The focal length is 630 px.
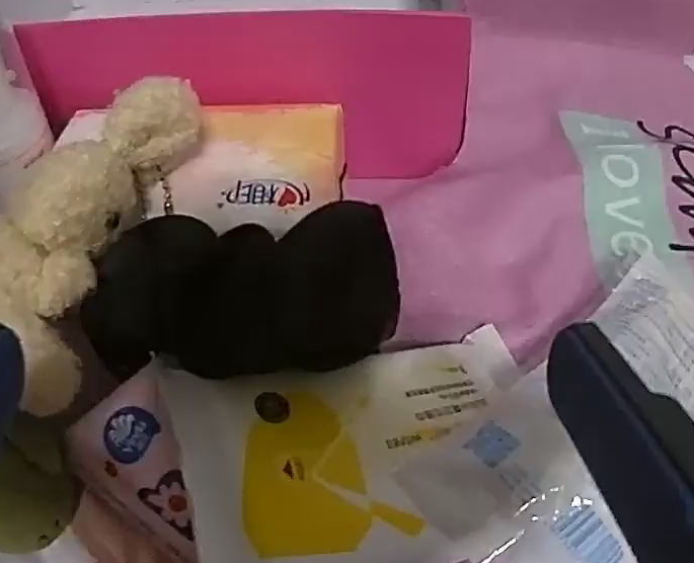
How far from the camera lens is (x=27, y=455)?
154 mm

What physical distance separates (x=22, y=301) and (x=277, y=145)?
0.119m

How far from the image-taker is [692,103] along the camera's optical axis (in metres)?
0.331

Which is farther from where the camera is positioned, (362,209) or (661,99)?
(661,99)

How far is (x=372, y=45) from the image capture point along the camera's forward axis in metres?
0.236

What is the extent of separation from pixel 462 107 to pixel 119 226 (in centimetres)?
15.7

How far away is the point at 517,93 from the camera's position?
339 mm

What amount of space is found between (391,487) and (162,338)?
0.254 ft

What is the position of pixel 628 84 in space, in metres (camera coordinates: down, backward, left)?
(-0.112, -0.343, -0.177)

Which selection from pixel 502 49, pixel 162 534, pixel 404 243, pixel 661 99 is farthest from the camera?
pixel 502 49

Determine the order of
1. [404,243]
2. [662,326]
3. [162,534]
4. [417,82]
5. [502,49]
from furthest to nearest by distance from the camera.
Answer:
[502,49] → [404,243] → [417,82] → [662,326] → [162,534]

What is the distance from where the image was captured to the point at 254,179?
222mm

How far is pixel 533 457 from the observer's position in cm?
17.7

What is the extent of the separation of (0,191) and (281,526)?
0.611 feet

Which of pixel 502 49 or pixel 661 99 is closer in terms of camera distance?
pixel 661 99

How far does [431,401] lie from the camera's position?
0.201 metres

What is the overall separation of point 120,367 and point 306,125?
0.124 meters

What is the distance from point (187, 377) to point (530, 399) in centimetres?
10.6

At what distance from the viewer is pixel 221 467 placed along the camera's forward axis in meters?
0.163

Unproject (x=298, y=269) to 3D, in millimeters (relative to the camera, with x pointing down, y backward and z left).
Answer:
(-3, -162, 13)

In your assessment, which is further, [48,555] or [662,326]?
[662,326]

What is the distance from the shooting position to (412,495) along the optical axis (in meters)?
0.173

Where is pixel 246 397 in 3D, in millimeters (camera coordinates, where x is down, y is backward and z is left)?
(35, -180, 28)
